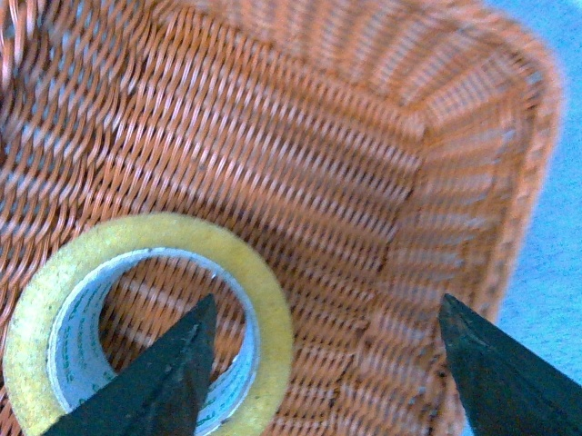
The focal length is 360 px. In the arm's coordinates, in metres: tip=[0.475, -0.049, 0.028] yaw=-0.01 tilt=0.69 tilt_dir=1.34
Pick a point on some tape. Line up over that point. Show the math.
Tape: at (55, 367)
Going straight down, the gripper lands at: (285, 293)
Offset right in the picture ≈ -0.087 m
Offset up in the picture ≈ -0.030 m
Picture right, in the arm's axes = (cos(yaw), sin(yaw)) = (cos(-0.01), sin(-0.01)) = (1.000, -0.010)
Picture up, in the arm's axes = (-sin(yaw), cos(yaw)) = (0.010, 1.000)
Move = offset right × picture right + offset up × picture up = -0.087 × (1.000, -0.010) + (-0.030) × (0.010, 1.000) = (-0.087, -0.029) m
Target = tip + move = (0.475, -0.049) + (-0.087, -0.029) = (0.388, -0.078) m
Length of the move = √((-0.087)² + (-0.029)²) = 0.092 m
Lined up before moving (within 0.02 m)? 0.092 ≥ 0.02, so no
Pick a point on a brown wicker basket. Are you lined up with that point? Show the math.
Brown wicker basket: at (368, 140)
Going straight down, the gripper lands at: (285, 293)
Offset right in the picture ≈ 0.056 m
Offset up in the picture ≈ 0.089 m
Picture right, in the arm's axes = (cos(yaw), sin(yaw)) = (cos(-0.01), sin(-0.01)) = (1.000, -0.010)
Picture up, in the arm's axes = (-sin(yaw), cos(yaw)) = (0.010, 1.000)
Move = offset right × picture right + offset up × picture up = 0.056 × (1.000, -0.010) + 0.089 × (0.010, 1.000) = (0.057, 0.088) m
Target = tip + move = (0.475, -0.049) + (0.057, 0.088) = (0.532, 0.039) m
Length of the move = √(0.057² + 0.088²) = 0.105 m
Lined up (within 0.02 m)? 0.105 ≥ 0.02, so no
